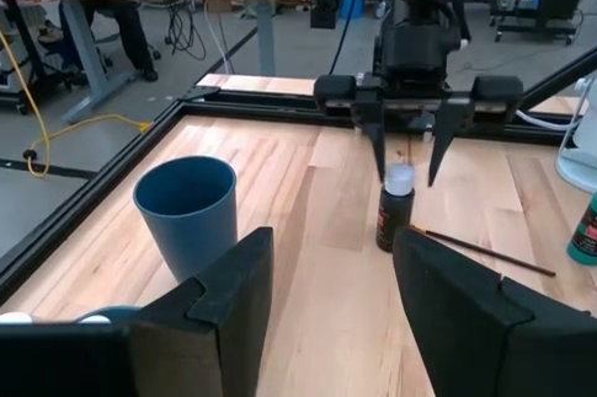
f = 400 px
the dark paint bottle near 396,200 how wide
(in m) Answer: 0.033 m
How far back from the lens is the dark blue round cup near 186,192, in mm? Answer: 376 mm
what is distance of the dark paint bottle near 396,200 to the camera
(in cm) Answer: 39.2 cm
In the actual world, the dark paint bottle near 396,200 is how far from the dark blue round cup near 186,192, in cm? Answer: 20.3 cm
